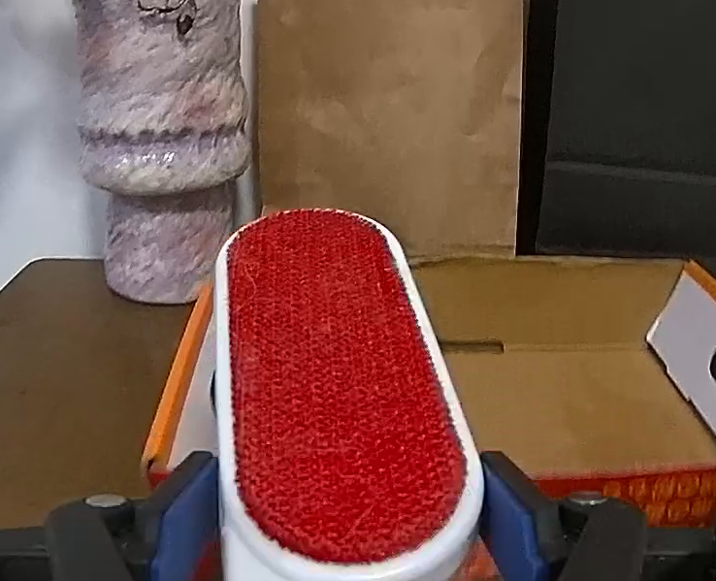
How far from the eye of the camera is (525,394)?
46.1cm

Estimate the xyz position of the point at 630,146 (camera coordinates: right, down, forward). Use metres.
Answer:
(0.200, -0.105, 0.499)

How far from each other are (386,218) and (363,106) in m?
0.090

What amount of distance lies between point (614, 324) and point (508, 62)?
213mm

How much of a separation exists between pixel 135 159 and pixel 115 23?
99 millimetres

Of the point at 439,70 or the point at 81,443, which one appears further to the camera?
the point at 439,70

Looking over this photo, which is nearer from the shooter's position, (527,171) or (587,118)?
(587,118)

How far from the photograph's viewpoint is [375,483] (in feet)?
0.437

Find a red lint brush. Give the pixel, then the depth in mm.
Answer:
[340, 389], 155 mm

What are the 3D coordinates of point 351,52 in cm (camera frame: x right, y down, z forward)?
(-0.5, -18.2, 53.5)

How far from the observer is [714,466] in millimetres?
277

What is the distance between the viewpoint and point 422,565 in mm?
119

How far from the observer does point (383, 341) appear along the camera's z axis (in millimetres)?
168

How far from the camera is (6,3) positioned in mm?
574

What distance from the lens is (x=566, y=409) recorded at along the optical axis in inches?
17.50

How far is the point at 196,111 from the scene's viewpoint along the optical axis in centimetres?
49.8

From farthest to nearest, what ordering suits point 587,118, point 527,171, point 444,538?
point 527,171 > point 587,118 > point 444,538

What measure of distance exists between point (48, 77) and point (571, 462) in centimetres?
54.4
